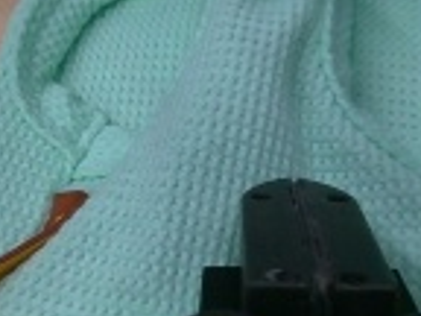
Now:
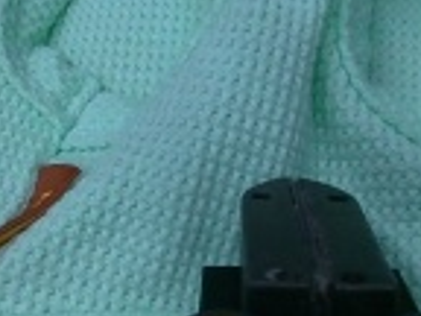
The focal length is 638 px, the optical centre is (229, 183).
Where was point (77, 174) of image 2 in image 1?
[87, 197]
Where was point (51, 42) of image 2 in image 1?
[62, 79]
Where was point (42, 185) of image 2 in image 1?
[56, 210]
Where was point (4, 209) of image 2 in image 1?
[23, 232]
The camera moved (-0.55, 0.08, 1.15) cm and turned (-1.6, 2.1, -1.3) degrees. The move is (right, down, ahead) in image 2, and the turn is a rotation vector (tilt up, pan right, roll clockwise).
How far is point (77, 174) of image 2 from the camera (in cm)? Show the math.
Same point in image 1: (87, 197)
Lens distortion: small
Without the rotation = (87, 197) rotated by (1.6, -2.1, 1.3) degrees = (62, 176)
Disparity in x = 62 - 77 = -15 px
Pixels from centre = 62 - 229 = -167 px
Depth = (focal length * move right - pixels from centre * move ahead) / disparity = (638 * (-0.55) - (-167) * 1.15) / (-15) = (-350.9 - (-192.05)) / (-15) = -158.85 / (-15) = 10.6 cm
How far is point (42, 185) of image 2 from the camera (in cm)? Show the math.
Same point in image 1: (56, 210)
Lens distortion: small
Without the rotation = (56, 210) rotated by (1.6, -2.1, 1.3) degrees = (30, 188)
Disparity in x = 30 - 42 = -12 px
Pixels from centre = 30 - 229 = -199 px
Depth = (focal length * move right - pixels from centre * move ahead) / disparity = (638 * (-0.55) - (-199) * 1.15) / (-12) = (-350.9 - (-228.85)) / (-12) = -122.05 / (-12) = 10.2 cm
